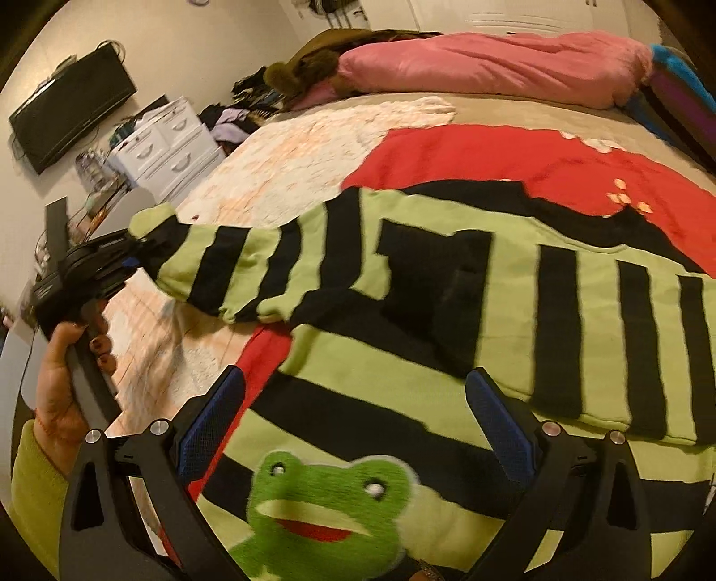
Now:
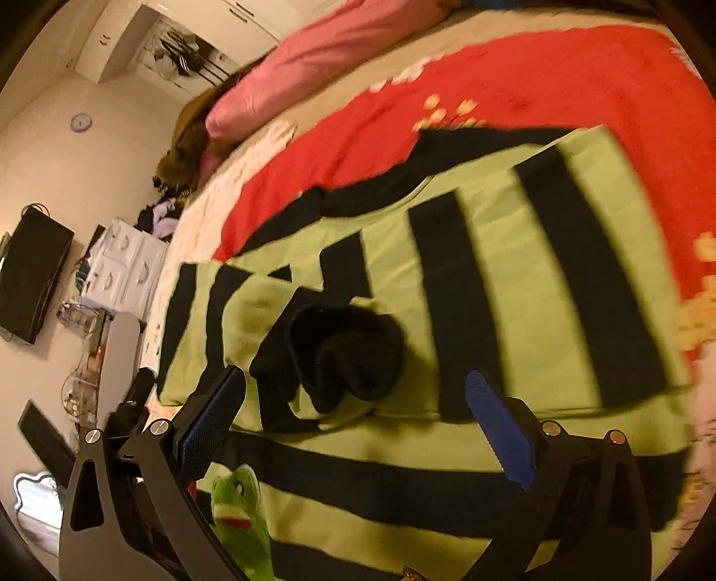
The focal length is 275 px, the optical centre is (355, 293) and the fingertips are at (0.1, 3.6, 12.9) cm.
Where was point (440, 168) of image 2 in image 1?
[632, 243]
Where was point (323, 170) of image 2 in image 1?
[523, 173]
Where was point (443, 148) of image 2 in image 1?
[638, 231]
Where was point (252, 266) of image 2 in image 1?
[423, 213]
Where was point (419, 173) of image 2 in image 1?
[619, 237]
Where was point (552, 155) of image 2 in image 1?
[698, 283]
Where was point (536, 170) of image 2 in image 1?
[689, 287]
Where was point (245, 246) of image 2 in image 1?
[416, 188]
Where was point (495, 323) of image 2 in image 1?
[659, 373]
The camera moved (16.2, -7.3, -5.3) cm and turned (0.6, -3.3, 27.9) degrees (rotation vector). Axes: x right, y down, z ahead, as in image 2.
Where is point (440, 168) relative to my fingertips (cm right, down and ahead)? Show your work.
Match in image 1: (632, 243)
Lens distortion: too large to triangulate
Depth by eye ≈ 20.1 cm
Right of the camera ≈ 6.9 cm
Down from the camera ≈ -10.3 cm
Offset = (right, down, depth) − fingertips = (6.9, -10.3, 20.1) − (0.1, 3.6, 12.9) = (6.8, -13.9, 7.2) cm
Between the fingers? no
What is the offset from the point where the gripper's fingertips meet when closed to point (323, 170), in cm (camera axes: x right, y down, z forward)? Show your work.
Match in image 1: (523, 173)
Lens distortion: too large to triangulate
Depth by eye ≈ 30.6 cm
Right of the camera ≈ -3.9 cm
Down from the camera ≈ -15.0 cm
Offset = (right, down, depth) − fingertips = (-3.9, -15.0, 30.6) − (0.1, 3.6, 12.9) = (-4.0, -18.6, 17.7) cm
Between the fingers? no
